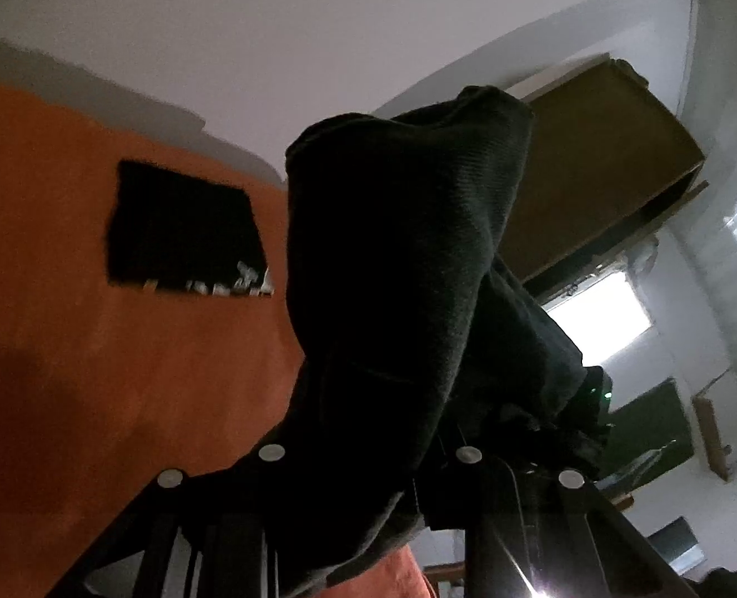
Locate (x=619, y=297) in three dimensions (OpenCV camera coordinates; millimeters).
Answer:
(2243, -14, 2469)

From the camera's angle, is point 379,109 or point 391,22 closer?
point 391,22

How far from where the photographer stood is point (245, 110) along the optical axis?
86.2cm

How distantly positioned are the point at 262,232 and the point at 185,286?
29.8cm

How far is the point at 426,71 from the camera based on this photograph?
878 millimetres

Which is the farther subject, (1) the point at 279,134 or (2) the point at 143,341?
(1) the point at 279,134

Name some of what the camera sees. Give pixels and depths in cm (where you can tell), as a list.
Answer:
- brown cardboard panel (596, 168): 87.2 cm
- orange blanket (41, 368)
- bright window (602, 312)
- pale ceiling (274, 24): 63.2 cm

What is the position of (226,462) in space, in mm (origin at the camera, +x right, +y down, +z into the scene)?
(-218, 251, 452)

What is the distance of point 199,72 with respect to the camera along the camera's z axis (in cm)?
68.5

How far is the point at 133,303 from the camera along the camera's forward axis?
43.8cm

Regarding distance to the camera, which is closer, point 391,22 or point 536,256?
point 391,22

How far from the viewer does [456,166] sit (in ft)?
0.25

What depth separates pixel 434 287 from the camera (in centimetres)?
8.0

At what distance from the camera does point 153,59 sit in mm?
585

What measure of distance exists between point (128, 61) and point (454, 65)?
94.2 cm

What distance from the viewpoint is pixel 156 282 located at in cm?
49.2

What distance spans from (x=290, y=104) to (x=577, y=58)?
3.410 feet

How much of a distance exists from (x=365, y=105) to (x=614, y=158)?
841 mm
